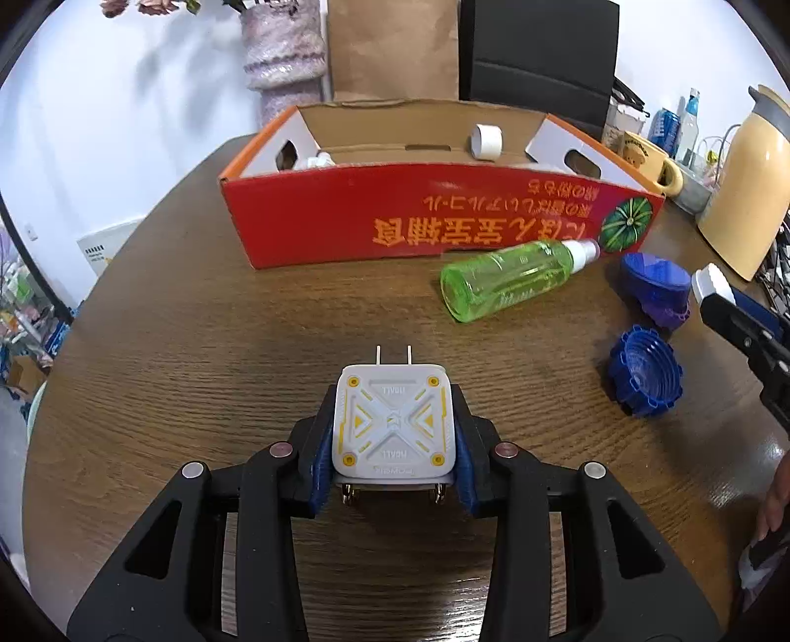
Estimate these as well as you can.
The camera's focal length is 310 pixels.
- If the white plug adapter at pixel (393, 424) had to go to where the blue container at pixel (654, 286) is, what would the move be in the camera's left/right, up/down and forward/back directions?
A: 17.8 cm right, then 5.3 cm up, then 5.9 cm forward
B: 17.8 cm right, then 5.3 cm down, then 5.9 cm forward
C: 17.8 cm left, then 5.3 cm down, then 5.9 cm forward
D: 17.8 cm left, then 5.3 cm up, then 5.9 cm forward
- A
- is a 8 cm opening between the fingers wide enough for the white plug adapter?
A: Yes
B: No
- A
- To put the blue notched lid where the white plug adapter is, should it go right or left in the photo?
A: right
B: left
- B
